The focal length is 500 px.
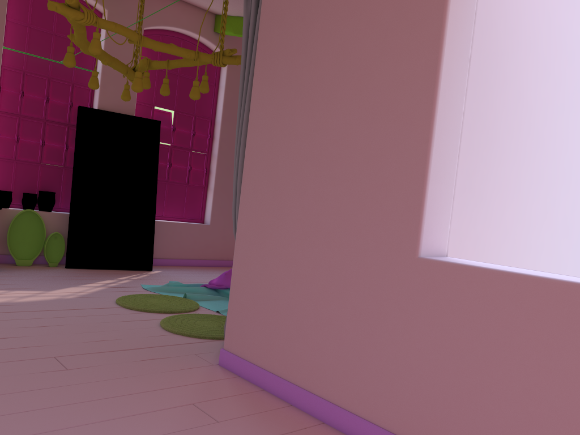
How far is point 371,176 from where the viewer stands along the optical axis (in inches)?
98.2

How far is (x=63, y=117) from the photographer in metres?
6.98

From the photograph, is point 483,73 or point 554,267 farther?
point 554,267

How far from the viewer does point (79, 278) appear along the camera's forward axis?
19.7 feet

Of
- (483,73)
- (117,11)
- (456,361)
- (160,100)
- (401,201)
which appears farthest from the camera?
(160,100)

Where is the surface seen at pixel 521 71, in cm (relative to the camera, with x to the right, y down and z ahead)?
(134, -88, 291)

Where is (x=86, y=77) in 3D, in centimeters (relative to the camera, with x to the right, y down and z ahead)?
(-289, -207, 714)

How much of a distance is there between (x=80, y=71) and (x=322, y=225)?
5772 millimetres

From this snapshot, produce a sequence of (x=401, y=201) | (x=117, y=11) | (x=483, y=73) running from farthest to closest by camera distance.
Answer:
1. (x=117, y=11)
2. (x=483, y=73)
3. (x=401, y=201)

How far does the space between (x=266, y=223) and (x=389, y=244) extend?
3.10 feet

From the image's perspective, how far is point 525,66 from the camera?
9.63 ft

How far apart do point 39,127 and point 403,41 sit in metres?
5.91

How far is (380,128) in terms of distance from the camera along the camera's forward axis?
2472 mm

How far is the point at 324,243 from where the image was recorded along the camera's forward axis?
2.70 meters

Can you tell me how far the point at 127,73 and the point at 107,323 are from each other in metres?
2.69

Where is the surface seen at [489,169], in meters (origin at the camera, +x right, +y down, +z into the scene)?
(1.09, -0.30, 2.76)

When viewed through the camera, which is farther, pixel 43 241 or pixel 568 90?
pixel 43 241

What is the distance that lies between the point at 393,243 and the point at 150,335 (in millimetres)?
2291

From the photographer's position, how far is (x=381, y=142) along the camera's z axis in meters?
2.46

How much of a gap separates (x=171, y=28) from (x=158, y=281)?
401cm

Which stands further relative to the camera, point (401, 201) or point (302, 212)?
point (302, 212)

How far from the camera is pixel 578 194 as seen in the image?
12.0ft

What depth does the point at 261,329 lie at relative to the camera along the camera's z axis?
10.0 feet
